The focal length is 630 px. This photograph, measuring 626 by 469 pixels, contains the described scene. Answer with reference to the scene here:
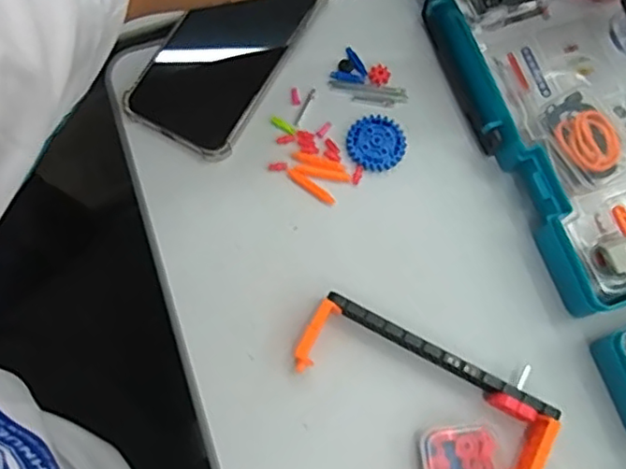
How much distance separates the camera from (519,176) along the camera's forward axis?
42.7 centimetres

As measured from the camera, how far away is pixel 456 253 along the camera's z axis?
0.41 metres

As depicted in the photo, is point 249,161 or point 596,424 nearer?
point 596,424

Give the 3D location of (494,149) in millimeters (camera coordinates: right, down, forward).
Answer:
(119, -56, 410)

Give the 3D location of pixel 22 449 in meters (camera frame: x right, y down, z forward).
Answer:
(-0.118, 0.088, 0.257)

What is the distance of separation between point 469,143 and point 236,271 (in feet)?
0.59

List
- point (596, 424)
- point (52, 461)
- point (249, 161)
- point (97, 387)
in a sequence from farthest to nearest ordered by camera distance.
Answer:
point (97, 387)
point (249, 161)
point (596, 424)
point (52, 461)

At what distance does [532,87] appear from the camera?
1.440ft

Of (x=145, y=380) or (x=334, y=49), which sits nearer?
(x=334, y=49)

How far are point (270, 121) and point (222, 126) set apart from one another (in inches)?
1.32

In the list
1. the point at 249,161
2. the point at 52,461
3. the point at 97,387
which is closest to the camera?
the point at 52,461

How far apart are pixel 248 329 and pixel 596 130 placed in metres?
0.25

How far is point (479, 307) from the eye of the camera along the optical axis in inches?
15.64

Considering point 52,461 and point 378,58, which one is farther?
point 378,58

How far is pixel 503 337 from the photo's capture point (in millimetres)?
391

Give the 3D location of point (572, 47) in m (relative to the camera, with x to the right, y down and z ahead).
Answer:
(0.188, -0.136, 0.451)

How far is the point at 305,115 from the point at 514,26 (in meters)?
0.17

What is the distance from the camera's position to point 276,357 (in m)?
0.39

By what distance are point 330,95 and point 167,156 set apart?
0.396 feet

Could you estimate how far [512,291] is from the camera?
40.2 centimetres

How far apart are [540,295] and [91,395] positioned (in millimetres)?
379

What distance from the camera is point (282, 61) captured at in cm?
44.3

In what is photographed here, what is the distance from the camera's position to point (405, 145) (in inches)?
16.79
